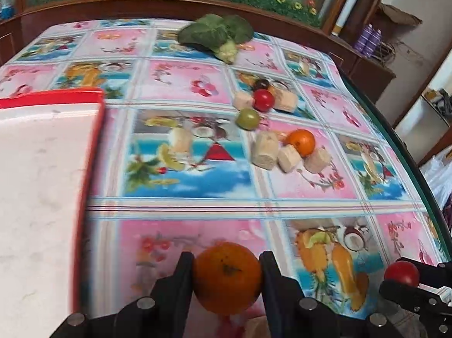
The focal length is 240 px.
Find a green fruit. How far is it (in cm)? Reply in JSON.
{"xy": [248, 118], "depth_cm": 26.5}
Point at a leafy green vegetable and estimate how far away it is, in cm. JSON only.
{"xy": [217, 32], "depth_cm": 35.0}
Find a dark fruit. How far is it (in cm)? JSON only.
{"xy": [262, 85], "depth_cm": 32.7}
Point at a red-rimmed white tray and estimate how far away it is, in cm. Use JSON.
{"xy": [86, 163], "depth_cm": 16.3}
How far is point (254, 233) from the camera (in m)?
0.204
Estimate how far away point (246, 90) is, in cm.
34.0
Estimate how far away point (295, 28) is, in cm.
104.2
